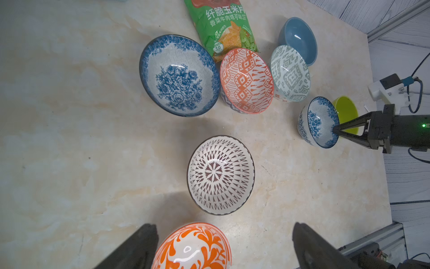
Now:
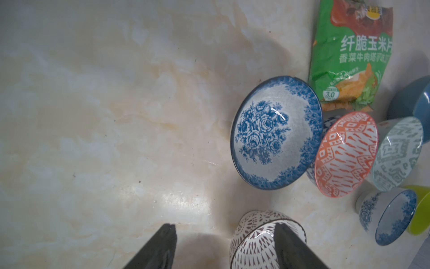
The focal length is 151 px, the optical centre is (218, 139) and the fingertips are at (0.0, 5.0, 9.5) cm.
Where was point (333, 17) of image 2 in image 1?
[194, 3]
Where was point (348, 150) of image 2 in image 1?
[257, 84]
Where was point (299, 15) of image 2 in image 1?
[177, 12]
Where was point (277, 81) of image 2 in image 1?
[163, 40]
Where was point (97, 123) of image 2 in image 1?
[38, 117]
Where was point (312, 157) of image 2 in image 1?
[219, 85]
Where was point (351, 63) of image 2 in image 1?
[219, 24]
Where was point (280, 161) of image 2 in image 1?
[203, 103]
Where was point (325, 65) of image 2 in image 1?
[205, 32]
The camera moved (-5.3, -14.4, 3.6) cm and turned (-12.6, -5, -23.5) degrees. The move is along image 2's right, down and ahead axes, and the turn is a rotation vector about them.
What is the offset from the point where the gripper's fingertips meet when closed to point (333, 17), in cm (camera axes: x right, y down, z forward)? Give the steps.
In image 1: (194, 3)
Lens distortion: small, but non-square pixels can throw off triangulation
Depth by eye ≈ 18.2 cm
Right of the camera ≈ 13.9 cm
Down from the camera ≈ -13.9 cm
From the fingertips = (right, down, depth) − fingertips = (13.9, -13.9, 18.2) − (0.0, 5.0, 9.5) = (13.9, -18.9, 8.7) cm
If I closed now, would that point be between the fingertips? no
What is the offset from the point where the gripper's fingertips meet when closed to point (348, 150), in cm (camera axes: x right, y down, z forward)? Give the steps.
In image 1: (257, 84)
Lens distortion: small
With the camera's turn undone = (257, 84) rotated by (12.6, 5, 23.5) degrees = (305, 68)
Disparity in y = 68 − 150 = -82 px
Pixels from centre = 68 − 139 = -71 px
Depth = (focal length × move down − pixels from centre × move ahead) ÷ disparity = (151 × (-14.4) − (-71) × 3.6) ÷ (-82) = (-2174.4 − (-255.6)) ÷ (-82) = -1918.8 ÷ (-82) = 23.4 cm
Right of the camera ≈ 20.2 cm
Down from the camera ≈ 1.5 cm
From the fingertips = (right, down, depth) − fingertips = (20.2, 1.5, 23.4) − (0.0, 5.0, 9.5) = (20.2, -3.5, 13.9) cm
If I closed now, would that point be between the fingertips? no
